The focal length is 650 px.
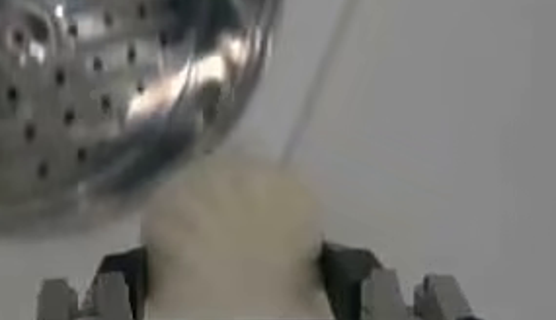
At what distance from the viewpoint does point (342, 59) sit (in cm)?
69.1

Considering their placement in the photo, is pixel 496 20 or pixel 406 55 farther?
pixel 406 55

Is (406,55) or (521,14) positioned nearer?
(521,14)

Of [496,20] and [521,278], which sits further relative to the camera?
[496,20]

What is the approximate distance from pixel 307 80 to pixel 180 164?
36.3 centimetres

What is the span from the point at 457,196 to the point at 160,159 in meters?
0.272

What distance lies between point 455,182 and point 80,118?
31.1 centimetres

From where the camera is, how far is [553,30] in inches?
21.41

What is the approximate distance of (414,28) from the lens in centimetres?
64.7

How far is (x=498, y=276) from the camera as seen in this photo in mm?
477

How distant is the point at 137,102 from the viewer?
0.382 metres

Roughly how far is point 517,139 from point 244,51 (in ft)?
0.846

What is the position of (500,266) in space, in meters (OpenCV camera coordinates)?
(0.155, 0.074, 0.479)

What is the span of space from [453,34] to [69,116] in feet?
1.275

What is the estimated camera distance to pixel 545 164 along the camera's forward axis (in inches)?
19.47

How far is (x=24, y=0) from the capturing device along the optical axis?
33.8cm

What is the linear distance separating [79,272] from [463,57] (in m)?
0.380

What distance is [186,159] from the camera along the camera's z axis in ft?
1.108

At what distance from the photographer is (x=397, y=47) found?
2.129 feet

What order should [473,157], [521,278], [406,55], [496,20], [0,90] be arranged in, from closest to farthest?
1. [0,90]
2. [521,278]
3. [473,157]
4. [496,20]
5. [406,55]

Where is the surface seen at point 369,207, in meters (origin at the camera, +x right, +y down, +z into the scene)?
(0.078, 0.041, 0.577)

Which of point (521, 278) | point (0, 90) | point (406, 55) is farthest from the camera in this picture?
point (406, 55)

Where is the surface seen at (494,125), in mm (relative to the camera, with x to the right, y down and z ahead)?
(172, -29, 538)
